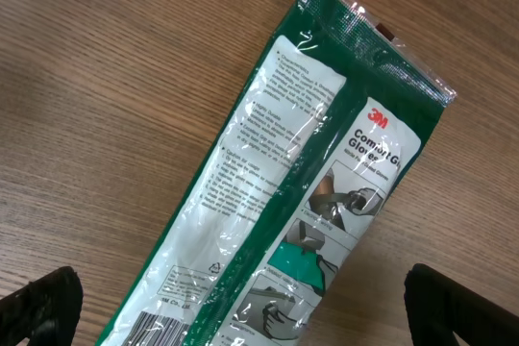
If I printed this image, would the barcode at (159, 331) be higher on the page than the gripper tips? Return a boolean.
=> False
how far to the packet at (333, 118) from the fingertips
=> 14 cm
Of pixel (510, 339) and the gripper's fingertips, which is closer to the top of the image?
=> The gripper's fingertips
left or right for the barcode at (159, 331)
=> Left
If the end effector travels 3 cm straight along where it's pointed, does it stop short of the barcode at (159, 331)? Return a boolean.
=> True
